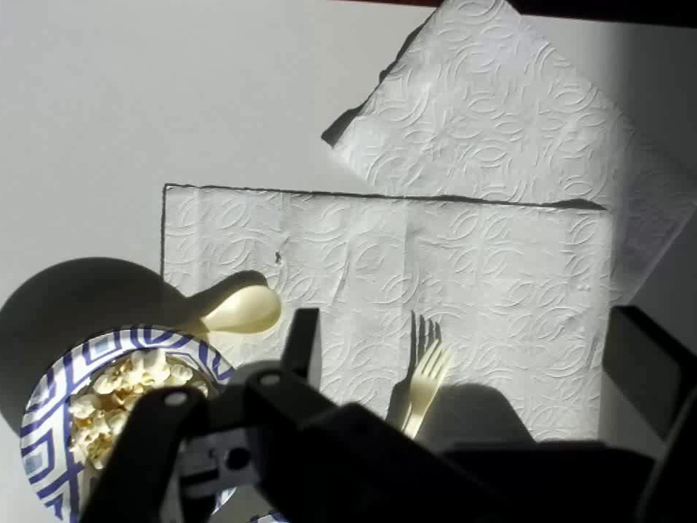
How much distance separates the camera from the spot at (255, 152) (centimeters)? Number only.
39.9
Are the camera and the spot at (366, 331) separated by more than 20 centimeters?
yes
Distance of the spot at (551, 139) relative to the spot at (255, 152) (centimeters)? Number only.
23.7
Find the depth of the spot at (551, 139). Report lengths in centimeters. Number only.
43.1
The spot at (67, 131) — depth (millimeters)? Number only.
380
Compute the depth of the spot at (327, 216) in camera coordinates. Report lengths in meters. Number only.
0.408
